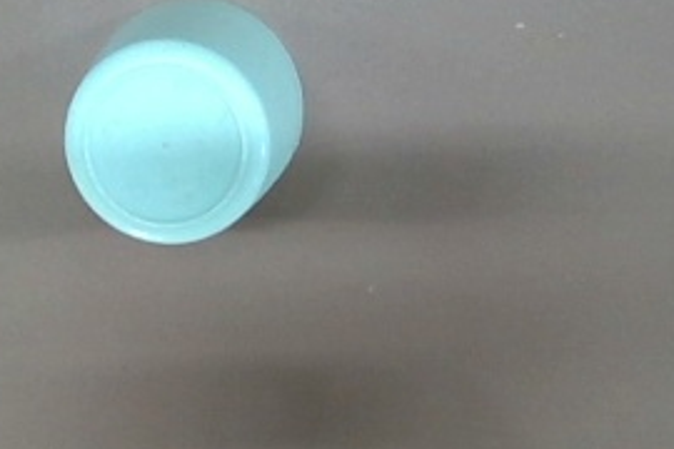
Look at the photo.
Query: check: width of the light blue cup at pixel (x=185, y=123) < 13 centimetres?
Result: Yes.
